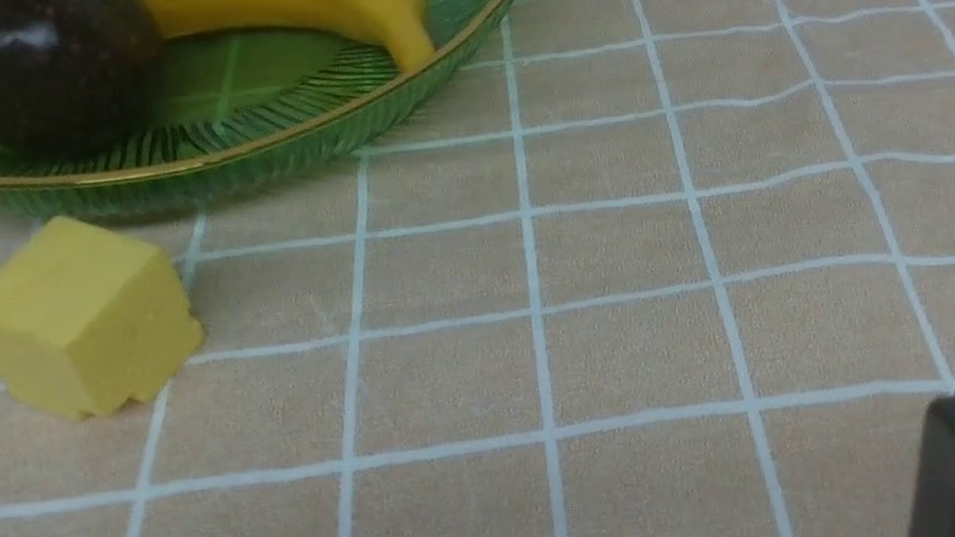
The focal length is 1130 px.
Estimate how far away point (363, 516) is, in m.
0.256
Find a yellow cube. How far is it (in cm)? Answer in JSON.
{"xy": [83, 326], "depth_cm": 26.1}
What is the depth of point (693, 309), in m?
0.293
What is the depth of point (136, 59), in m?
0.337
